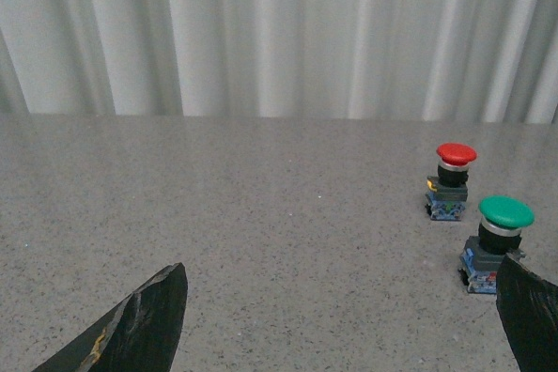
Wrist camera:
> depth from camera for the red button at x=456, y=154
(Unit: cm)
36.1 centimeters
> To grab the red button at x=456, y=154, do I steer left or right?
right
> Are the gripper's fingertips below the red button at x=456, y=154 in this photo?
yes
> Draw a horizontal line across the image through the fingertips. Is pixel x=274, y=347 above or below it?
below
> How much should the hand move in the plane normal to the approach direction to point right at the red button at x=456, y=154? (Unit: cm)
14.1 centimeters right, 8.1 centimeters down
